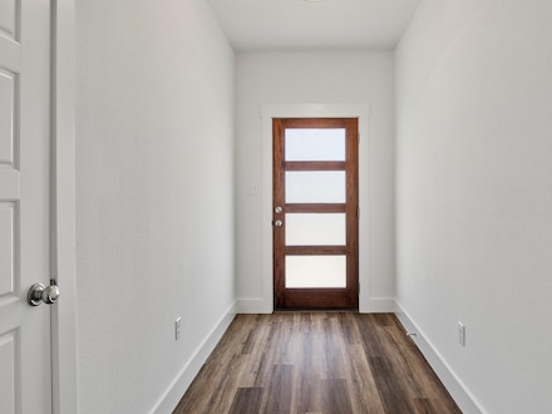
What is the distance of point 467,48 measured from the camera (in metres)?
1.96

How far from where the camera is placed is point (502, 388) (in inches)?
64.0

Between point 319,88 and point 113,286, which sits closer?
point 113,286

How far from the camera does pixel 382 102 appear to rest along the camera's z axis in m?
3.87

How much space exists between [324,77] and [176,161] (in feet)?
6.87

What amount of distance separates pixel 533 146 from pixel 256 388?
194 cm

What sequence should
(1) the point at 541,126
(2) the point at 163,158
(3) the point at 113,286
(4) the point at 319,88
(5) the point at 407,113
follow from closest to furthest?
1. (1) the point at 541,126
2. (3) the point at 113,286
3. (2) the point at 163,158
4. (5) the point at 407,113
5. (4) the point at 319,88

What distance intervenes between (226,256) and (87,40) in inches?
95.2

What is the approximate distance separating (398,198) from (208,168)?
5.76 feet

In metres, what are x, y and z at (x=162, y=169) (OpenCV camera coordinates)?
(-0.57, -0.19, 2.15)

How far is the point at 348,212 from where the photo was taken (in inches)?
157

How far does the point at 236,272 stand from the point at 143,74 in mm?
2466

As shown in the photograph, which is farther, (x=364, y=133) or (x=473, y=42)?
(x=364, y=133)

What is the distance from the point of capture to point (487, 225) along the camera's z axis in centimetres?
176

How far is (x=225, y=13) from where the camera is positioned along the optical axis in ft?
10.4

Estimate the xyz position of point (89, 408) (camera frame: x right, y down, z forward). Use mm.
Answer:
(-615, 670, 1458)

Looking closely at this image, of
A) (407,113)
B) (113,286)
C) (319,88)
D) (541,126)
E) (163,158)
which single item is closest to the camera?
(541,126)

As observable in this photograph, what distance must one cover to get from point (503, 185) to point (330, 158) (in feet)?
8.05

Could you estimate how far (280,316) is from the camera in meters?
3.88

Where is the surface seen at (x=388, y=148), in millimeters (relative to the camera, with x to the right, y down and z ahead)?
(1085, -563, 3873)

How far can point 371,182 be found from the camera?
390 cm

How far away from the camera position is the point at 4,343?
1.11m

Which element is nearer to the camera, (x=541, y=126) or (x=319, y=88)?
(x=541, y=126)
